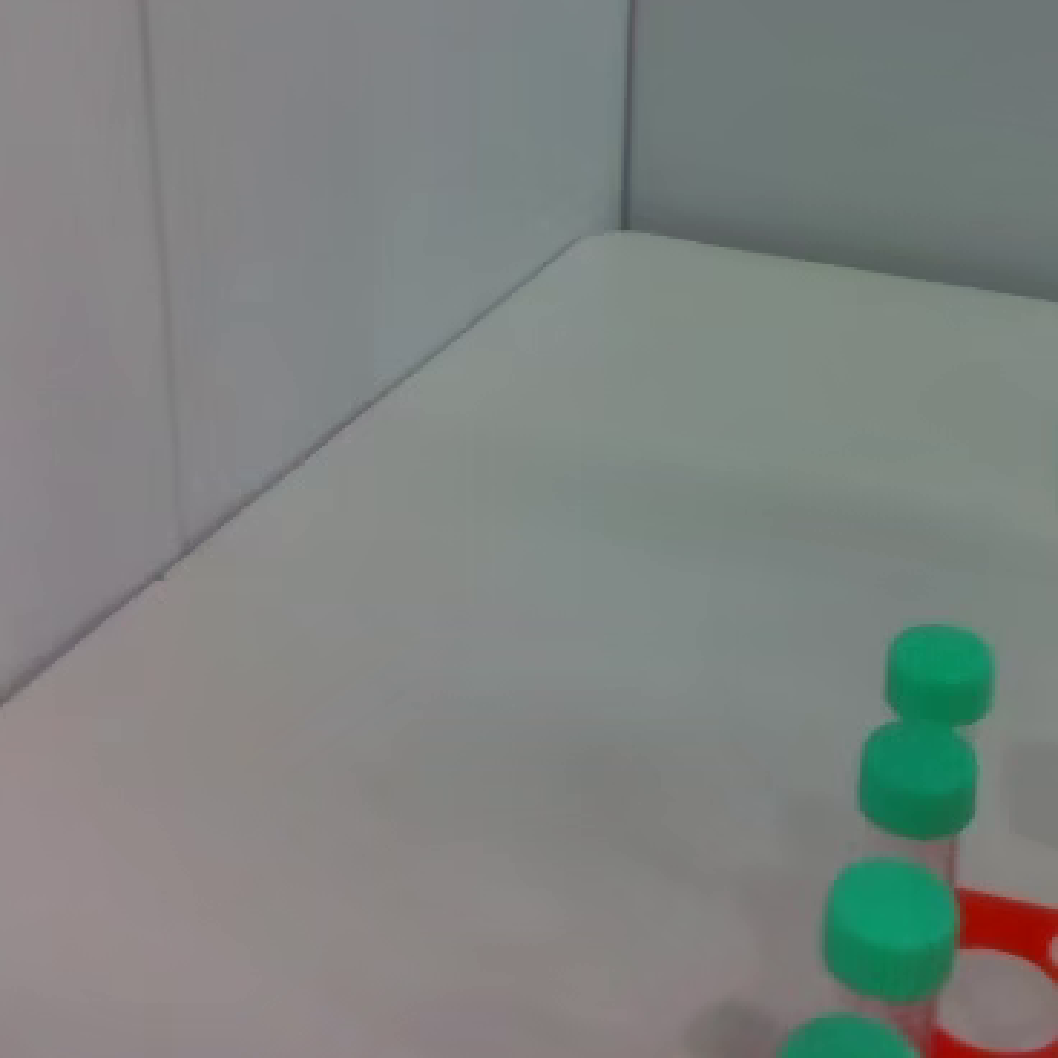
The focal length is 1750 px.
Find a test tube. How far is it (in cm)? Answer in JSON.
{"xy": [892, 921], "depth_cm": 26.2}
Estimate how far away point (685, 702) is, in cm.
50.5
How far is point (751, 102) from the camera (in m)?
0.84
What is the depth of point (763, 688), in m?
0.52
